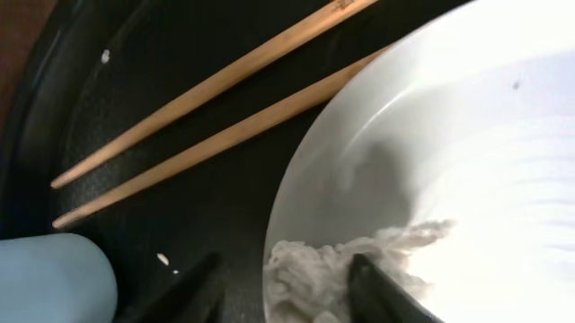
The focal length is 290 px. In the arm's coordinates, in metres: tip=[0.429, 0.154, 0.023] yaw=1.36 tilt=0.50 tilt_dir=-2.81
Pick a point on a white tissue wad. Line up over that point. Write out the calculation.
White tissue wad: pixel (310, 270)
Spot straight below the gripper: (284, 267)
Offset right in the picture ≈ 0.010 m
Offset up in the picture ≈ 0.002 m
Picture right, in the arm's axes = (cos(yaw), sin(yaw)) = (cos(1.36), sin(1.36)) = (0.209, 0.978)
Picture up, in the arm's axes = (-sin(yaw), cos(yaw)) = (-0.978, 0.209)
Move = offset right · picture right + offset up · picture up = 0.010 · (0.209, 0.978) + 0.002 · (-0.978, 0.209) = (0.000, 0.010) m
Target = tip + move = (0.429, 0.154) + (0.000, 0.010) = (0.429, 0.164) m
Distance to move = √(0.000² + 0.010²) = 0.010 m
Already lined up (within 0.02 m)? 0.010 < 0.02, so yes
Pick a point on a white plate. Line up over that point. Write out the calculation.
White plate: pixel (467, 161)
Spot straight below the gripper: (284, 267)
Offset right in the picture ≈ 0.058 m
Offset up in the picture ≈ 0.035 m
Picture right, in the arm's axes = (cos(yaw), sin(yaw)) = (cos(1.36), sin(1.36)) = (0.209, 0.978)
Picture up, in the arm's axes = (-sin(yaw), cos(yaw)) = (-0.978, 0.209)
Move = offset right · picture right + offset up · picture up = 0.058 · (0.209, 0.978) + 0.035 · (-0.978, 0.209) = (-0.022, 0.064) m
Target = tip + move = (0.429, 0.154) + (-0.022, 0.064) = (0.407, 0.218) m
Distance to move = √((-0.022)² + 0.064²) = 0.068 m
Already lined up (within 0.02 m)? 0.068 ≥ 0.02, so no
